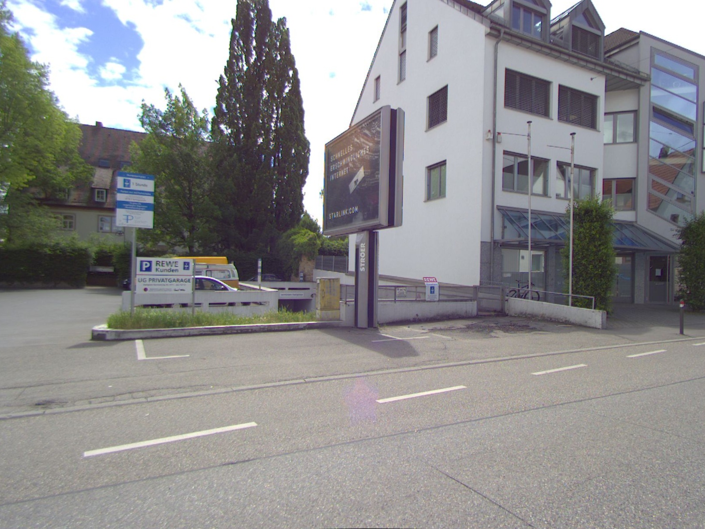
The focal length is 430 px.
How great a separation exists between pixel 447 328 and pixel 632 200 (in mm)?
15700

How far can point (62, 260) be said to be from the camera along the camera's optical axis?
33977mm

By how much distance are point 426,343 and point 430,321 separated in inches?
135

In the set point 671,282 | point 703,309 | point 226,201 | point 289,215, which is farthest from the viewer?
point 289,215

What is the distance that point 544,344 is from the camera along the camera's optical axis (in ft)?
29.5

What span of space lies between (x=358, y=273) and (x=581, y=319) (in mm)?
6578

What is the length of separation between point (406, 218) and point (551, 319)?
10426 mm

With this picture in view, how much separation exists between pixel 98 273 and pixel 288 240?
1643 cm

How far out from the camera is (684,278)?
56.1 ft

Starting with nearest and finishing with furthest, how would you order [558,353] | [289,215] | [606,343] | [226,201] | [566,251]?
1. [558,353]
2. [606,343]
3. [566,251]
4. [226,201]
5. [289,215]

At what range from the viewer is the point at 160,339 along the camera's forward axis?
9034mm

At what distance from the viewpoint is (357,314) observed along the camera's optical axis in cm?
1145

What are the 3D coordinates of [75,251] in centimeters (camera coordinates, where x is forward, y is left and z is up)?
(3433, 2115, 100)

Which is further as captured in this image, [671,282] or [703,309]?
[671,282]

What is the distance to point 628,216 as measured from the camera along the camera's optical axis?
20.7 meters

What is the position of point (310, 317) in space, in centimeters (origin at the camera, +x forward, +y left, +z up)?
(1182, 113, -138)

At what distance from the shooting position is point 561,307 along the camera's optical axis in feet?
42.1

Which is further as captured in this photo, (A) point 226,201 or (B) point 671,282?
(A) point 226,201

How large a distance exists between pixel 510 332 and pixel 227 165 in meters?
35.6

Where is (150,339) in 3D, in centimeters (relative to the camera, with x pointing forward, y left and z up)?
(904, 411, -147)

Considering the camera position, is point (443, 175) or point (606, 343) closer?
point (606, 343)

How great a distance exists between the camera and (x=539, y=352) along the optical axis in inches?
317

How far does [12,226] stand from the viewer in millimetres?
34265
